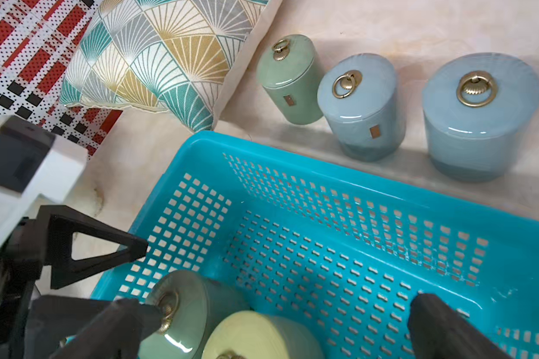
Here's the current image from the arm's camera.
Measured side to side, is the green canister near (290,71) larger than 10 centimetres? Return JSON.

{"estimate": false}

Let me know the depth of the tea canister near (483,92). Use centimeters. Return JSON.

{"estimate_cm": 23}

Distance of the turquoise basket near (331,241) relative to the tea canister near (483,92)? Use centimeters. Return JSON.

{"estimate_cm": 19}

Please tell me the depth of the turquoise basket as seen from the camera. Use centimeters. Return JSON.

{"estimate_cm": 32}

